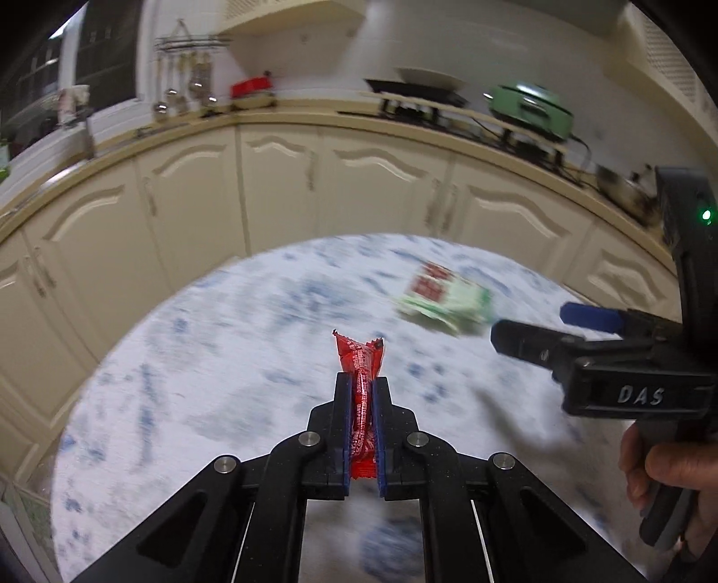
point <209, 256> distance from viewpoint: 1039 millimeters
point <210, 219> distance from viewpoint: 954 millimeters
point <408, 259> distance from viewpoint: 313 millimeters
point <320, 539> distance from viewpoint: 116 millimeters
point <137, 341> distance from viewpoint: 193 millimeters
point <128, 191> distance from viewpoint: 586 millimeters
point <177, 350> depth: 195 millimeters
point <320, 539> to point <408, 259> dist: 280 millimeters
